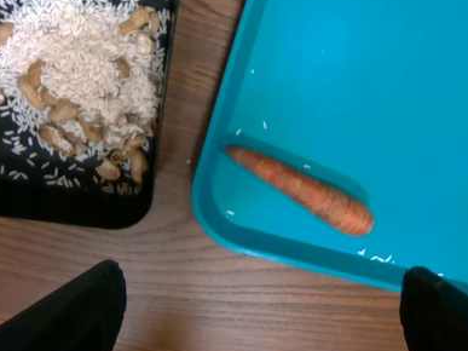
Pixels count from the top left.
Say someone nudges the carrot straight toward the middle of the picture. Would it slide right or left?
Left.
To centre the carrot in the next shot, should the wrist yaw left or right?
Right.
